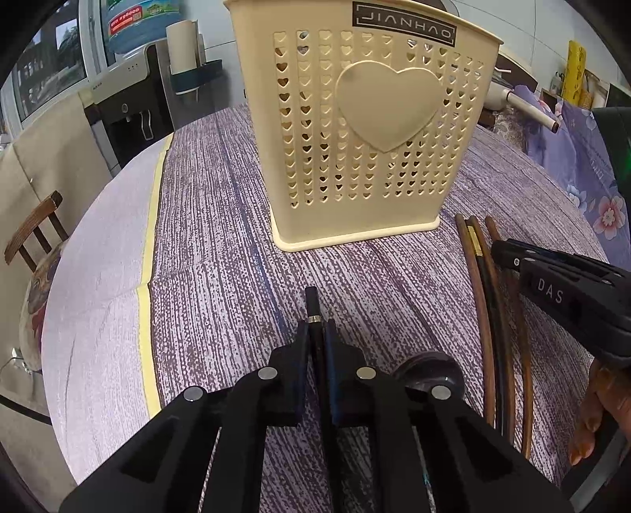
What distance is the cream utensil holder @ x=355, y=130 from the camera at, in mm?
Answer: The camera is 102 mm from the cream utensil holder @ x=355, y=130.
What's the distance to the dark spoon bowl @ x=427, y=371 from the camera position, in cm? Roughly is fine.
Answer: The depth is 9 cm.
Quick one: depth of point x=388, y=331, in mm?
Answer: Roughly 128 mm from the viewpoint.
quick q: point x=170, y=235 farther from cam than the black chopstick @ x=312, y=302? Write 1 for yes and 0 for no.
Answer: 1
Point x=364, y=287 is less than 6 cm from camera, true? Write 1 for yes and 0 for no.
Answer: 0
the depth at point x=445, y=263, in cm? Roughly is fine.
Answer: 16 cm or so.
